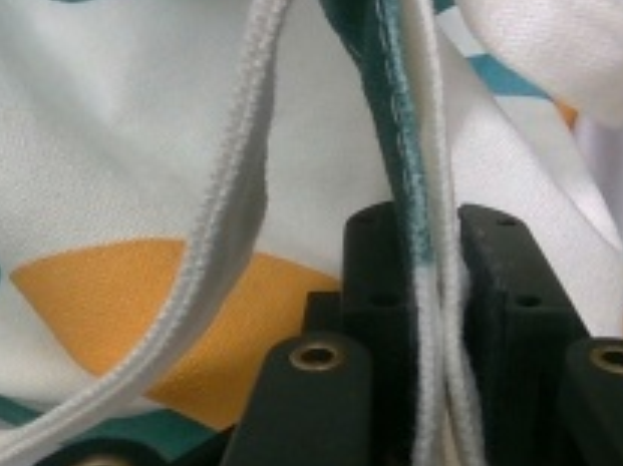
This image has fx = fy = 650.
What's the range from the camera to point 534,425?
81 mm
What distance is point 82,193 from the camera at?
168 mm
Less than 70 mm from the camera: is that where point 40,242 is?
no
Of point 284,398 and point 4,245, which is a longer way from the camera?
point 4,245
